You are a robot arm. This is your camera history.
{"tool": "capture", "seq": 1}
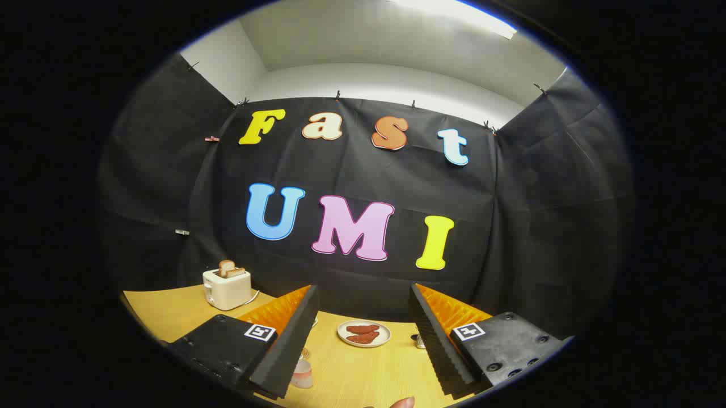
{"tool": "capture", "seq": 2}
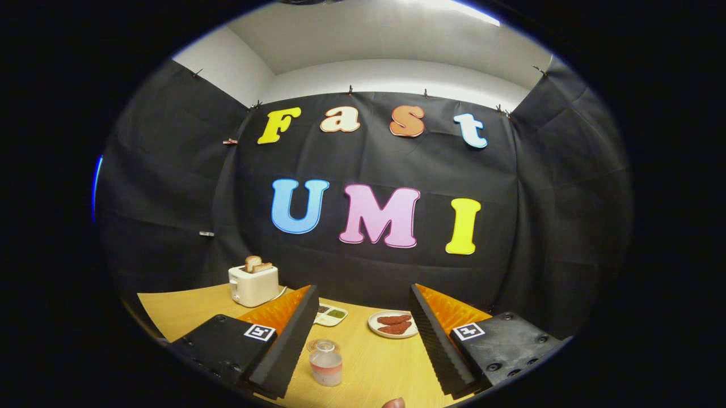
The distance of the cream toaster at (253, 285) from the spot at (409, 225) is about 670mm.
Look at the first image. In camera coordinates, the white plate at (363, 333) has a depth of 532mm.
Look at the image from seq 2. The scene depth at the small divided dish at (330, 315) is 532mm.
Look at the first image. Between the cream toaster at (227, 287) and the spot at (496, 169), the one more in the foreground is the cream toaster at (227, 287).
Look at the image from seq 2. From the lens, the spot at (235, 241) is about 910mm away.
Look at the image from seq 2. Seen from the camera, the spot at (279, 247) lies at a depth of 841mm.
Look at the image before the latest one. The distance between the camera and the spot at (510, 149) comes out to 771mm.
